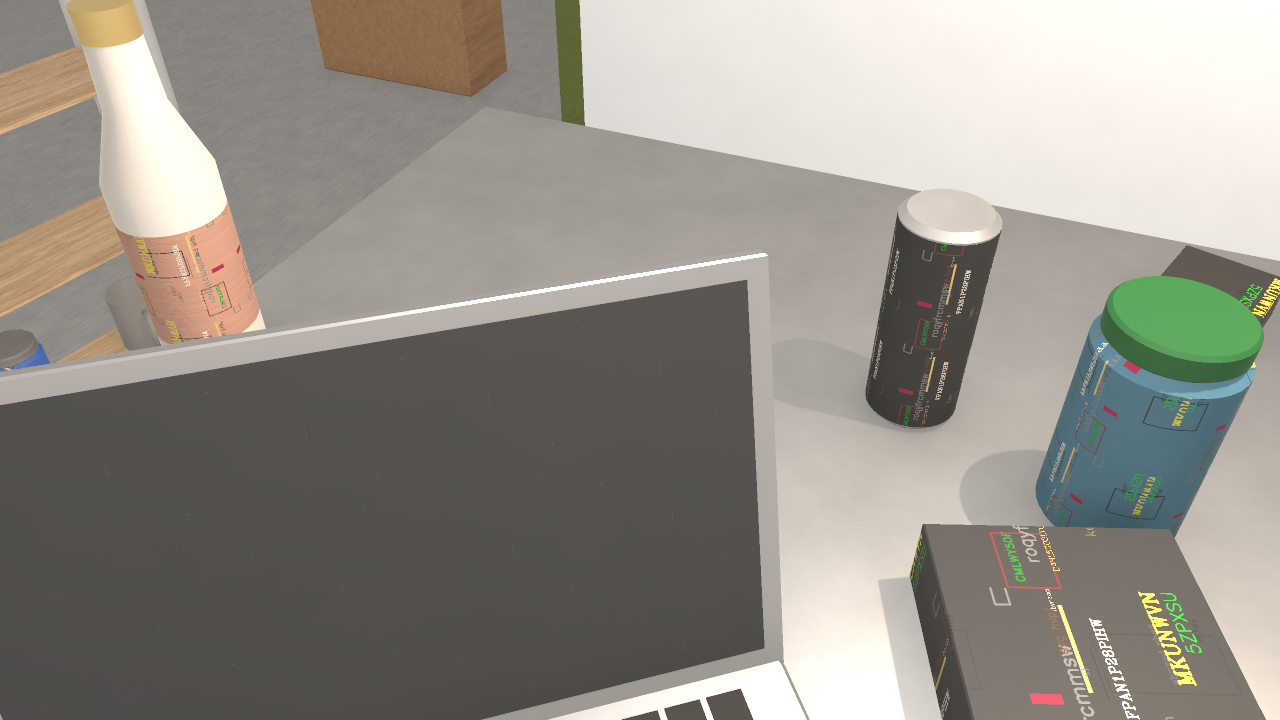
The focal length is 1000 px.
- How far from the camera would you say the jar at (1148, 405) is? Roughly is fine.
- 45 cm
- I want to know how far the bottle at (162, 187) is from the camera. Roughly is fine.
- 52 cm
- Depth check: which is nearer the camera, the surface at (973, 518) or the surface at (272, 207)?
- The surface at (973, 518)
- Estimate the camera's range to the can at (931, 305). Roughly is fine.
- 52 cm
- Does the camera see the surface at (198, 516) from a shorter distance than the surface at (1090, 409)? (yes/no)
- Yes
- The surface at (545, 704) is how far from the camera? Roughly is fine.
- 42 cm
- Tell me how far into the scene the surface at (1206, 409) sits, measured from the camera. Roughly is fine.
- 44 cm
